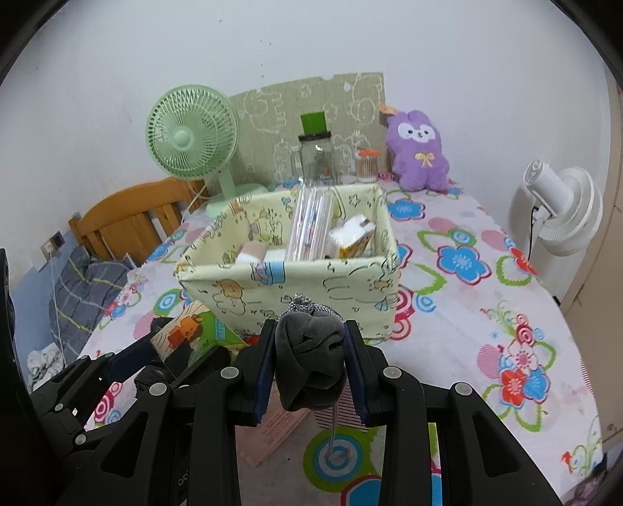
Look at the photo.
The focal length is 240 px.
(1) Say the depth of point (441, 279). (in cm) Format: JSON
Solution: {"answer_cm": 26.2}
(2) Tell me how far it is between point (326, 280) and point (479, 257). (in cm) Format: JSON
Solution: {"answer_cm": 24.9}
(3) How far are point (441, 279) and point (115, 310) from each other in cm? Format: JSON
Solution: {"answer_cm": 52.2}
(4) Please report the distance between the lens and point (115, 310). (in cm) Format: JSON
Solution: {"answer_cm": 32.5}
